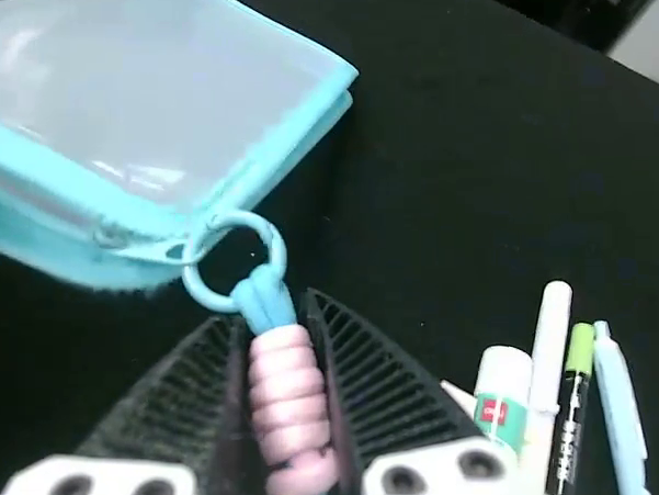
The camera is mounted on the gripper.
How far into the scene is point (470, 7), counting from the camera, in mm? 370 mm
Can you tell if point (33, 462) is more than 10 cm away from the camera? yes
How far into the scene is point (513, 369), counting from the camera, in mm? 210 mm
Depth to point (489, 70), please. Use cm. 33.0 cm
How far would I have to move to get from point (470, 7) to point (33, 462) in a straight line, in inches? 15.1 in
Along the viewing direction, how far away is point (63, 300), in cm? 20.0 cm
